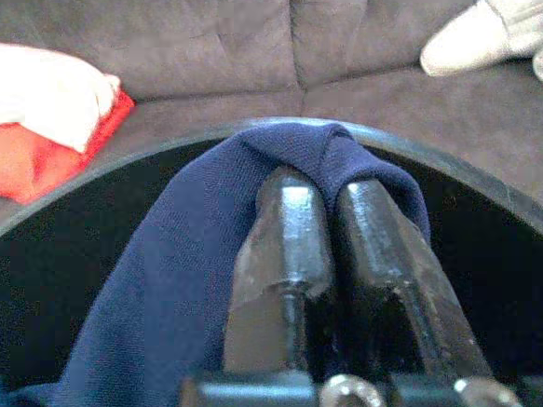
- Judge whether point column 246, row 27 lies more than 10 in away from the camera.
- yes
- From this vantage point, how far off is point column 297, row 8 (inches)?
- 28.8 in
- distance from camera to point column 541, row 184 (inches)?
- 18.7 in
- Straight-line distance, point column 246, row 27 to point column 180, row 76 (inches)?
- 7.0 in
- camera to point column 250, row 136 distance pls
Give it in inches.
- 3.6 in
